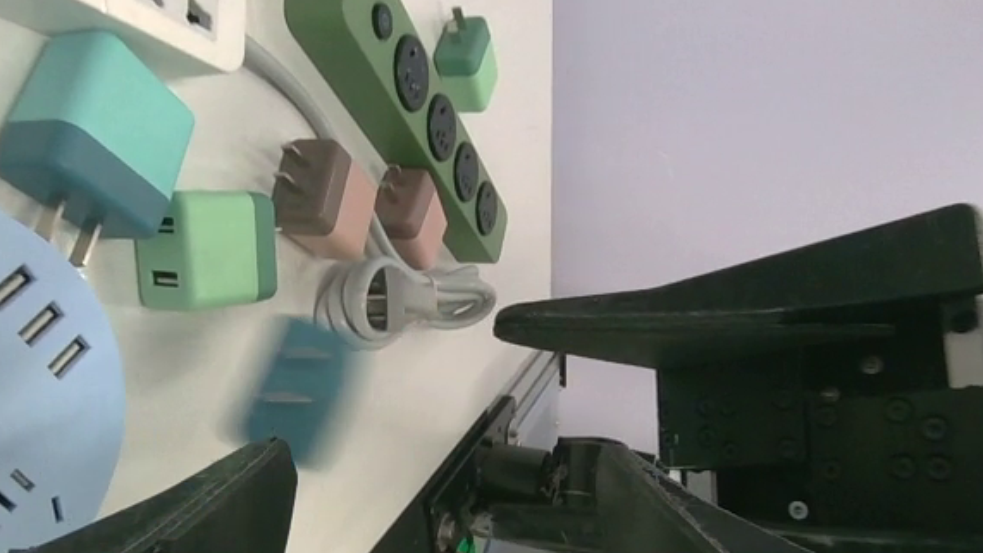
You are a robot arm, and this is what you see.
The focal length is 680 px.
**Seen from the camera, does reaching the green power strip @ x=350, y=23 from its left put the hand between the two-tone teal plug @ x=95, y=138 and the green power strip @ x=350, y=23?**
yes

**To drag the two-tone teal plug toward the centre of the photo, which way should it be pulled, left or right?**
right

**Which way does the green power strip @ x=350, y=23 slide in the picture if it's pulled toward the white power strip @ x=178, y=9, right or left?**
left

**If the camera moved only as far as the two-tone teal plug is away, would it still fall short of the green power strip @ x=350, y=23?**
yes

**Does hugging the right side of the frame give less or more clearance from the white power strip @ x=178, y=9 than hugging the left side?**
more

